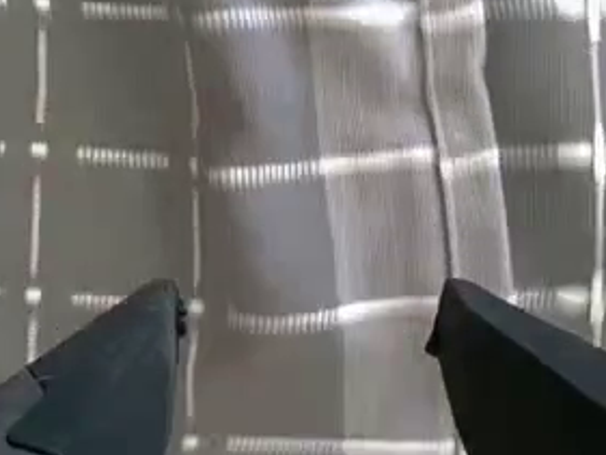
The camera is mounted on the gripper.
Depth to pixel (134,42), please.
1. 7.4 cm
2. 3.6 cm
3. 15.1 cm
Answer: 3.
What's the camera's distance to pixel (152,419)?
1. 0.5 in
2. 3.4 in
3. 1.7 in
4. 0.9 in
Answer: 2.
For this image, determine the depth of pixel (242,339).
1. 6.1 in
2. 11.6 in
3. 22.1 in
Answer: 1.
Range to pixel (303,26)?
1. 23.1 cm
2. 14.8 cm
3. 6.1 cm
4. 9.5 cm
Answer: 2.
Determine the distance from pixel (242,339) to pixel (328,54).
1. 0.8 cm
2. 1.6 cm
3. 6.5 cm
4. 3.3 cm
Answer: 3.
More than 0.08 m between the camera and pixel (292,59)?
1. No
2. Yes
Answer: 2.
